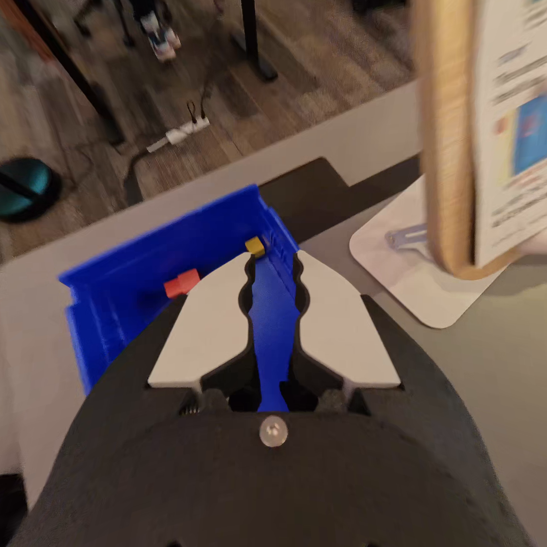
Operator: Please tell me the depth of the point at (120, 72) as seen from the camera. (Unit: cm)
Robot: 155.8 cm
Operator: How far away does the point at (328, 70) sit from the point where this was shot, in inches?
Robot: 59.6 in
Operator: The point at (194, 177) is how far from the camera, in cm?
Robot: 126.8 cm
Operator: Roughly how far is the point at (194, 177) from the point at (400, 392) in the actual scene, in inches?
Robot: 55.6 in
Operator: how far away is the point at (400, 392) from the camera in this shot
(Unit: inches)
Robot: 2.4 in
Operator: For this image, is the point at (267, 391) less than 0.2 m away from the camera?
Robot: No
